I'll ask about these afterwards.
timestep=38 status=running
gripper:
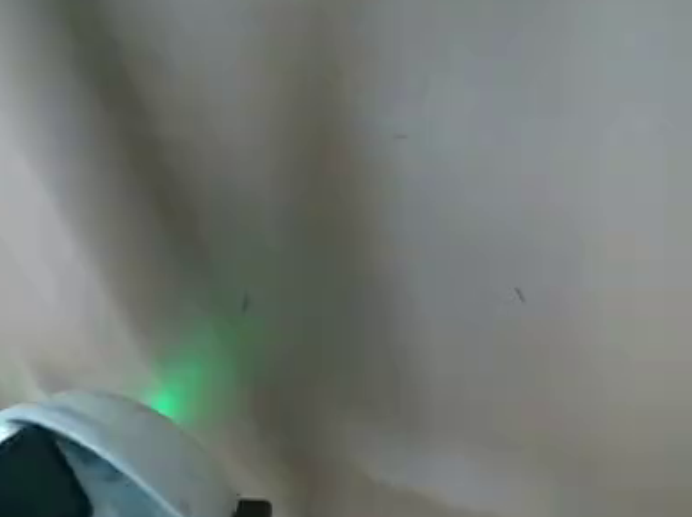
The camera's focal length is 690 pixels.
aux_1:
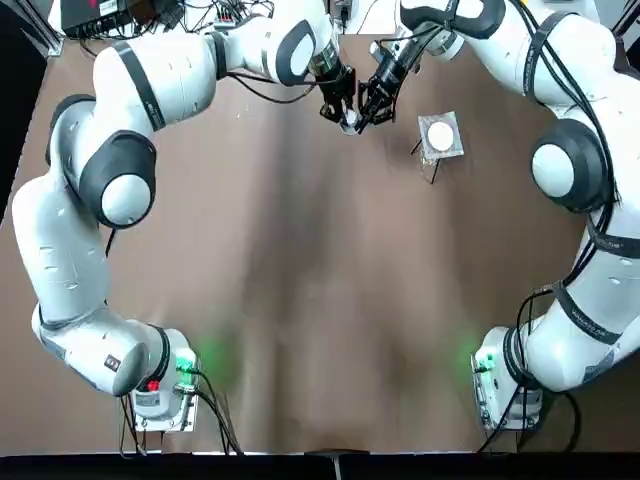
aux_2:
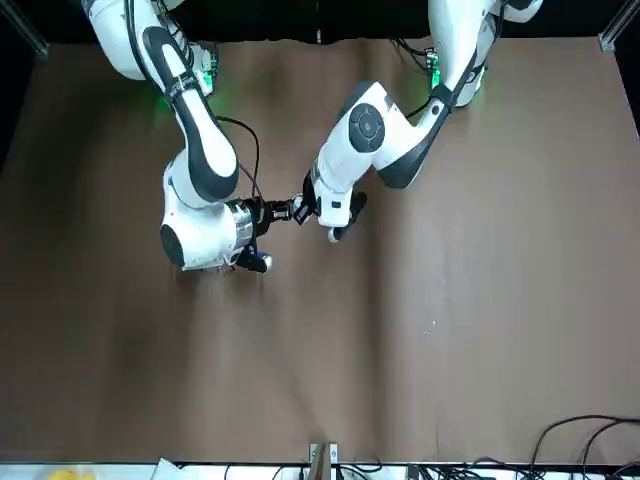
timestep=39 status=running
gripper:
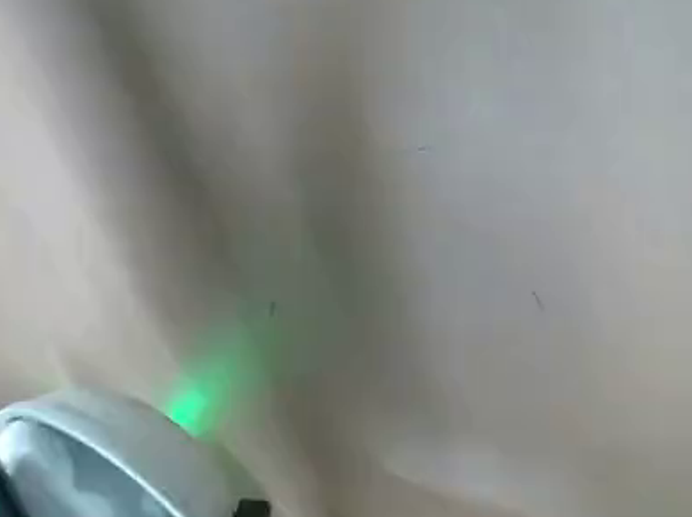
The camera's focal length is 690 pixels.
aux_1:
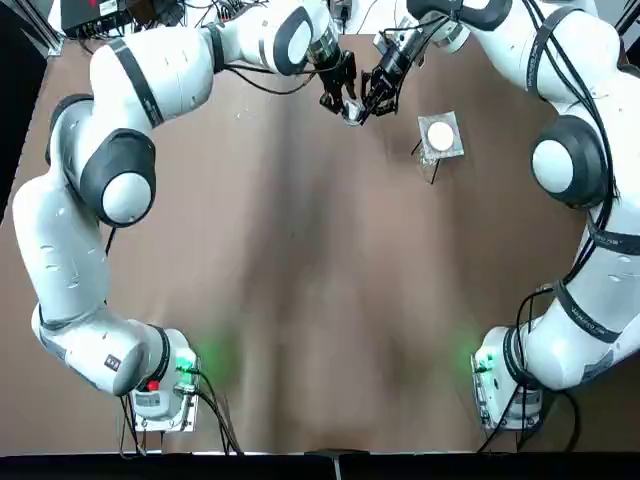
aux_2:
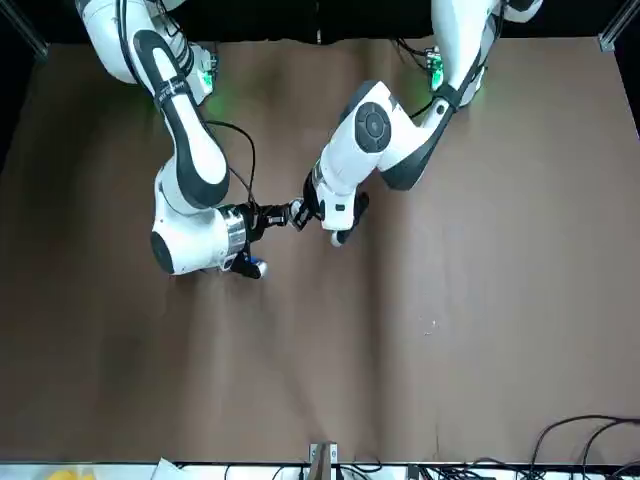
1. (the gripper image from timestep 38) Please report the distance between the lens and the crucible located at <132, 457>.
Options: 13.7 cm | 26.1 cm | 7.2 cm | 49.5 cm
13.7 cm
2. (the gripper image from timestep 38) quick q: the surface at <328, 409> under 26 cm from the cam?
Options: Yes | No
No
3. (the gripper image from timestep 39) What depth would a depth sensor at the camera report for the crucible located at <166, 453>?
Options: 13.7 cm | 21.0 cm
13.7 cm
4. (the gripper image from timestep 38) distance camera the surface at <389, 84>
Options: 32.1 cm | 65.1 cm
32.1 cm
